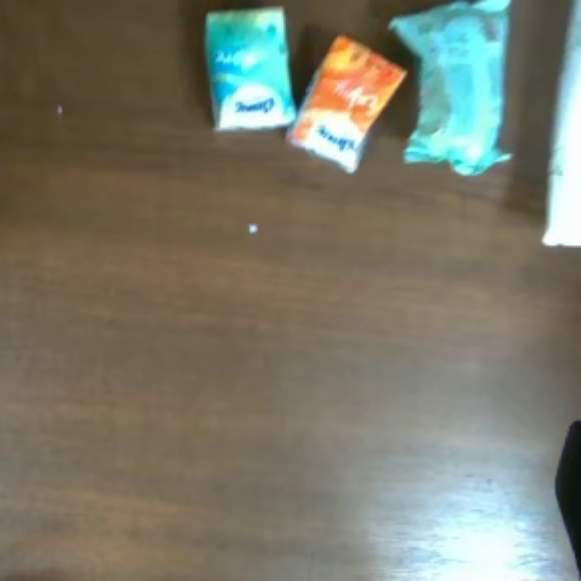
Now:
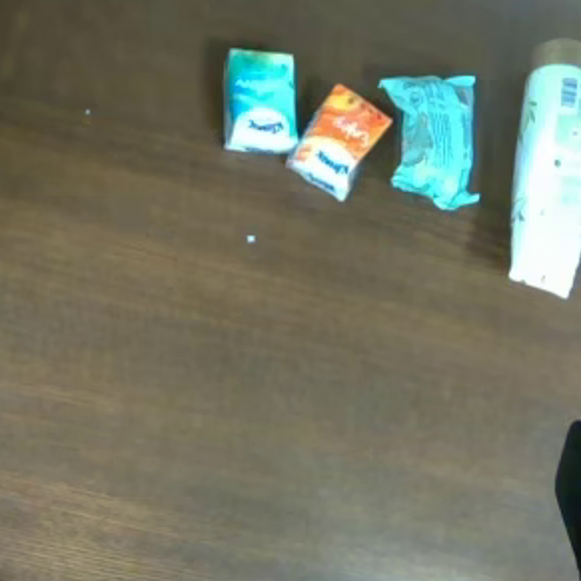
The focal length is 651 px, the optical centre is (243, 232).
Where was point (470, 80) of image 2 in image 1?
[503, 2]
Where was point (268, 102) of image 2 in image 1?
[256, 77]
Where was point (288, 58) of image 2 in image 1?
[277, 15]
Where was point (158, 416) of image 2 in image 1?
[176, 421]
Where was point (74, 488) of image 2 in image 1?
[105, 494]
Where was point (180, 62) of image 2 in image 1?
[155, 31]
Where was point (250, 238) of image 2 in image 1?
[252, 228]
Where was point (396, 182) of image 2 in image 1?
[410, 155]
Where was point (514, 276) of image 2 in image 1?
[549, 240]
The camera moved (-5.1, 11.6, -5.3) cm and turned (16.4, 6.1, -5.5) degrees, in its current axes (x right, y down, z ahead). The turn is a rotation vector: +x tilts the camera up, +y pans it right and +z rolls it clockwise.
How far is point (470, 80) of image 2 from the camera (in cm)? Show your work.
Match in image 1: (503, 2)
Lens distortion: small
Without the rotation = (503, 2) rotated by (-16.4, -6.1, 5.5) degrees = (425, 222)
Shift in y = 222 - 80 = 142 px
Pixels from centre = 222 - 232 = -10 px
Depth = (focal length * move down - pixels from centre * move ahead) / shift = (651 * 11.6 - (-10) * (-5.3)) / 142 = (7551.6 - 53) / 142 = 7498.6 / 142 = 52.8 cm
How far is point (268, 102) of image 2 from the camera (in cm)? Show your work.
Match in image 1: (256, 77)
Lens distortion: small
Without the rotation = (256, 77) rotated by (-16.4, -6.1, 5.5) degrees = (192, 265)
Shift in y = 265 - 102 = 163 px
Pixels from centre = 265 - 232 = 33 px
Depth = (focal length * move down - pixels from centre * move ahead) / shift = (651 * 11.6 - 33 * (-5.3)) / 163 = (7551.6 - (-174.9)) / 163 = 7726.5 / 163 = 47.4 cm
